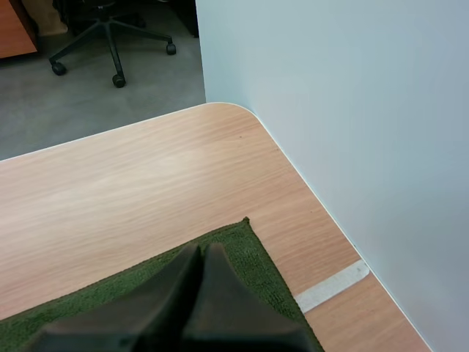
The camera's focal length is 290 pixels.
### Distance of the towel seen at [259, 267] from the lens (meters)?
0.202 m

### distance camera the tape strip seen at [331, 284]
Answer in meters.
0.198 m

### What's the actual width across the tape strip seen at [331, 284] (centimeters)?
1.2 cm

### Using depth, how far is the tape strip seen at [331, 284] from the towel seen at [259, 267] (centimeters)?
5.2 cm

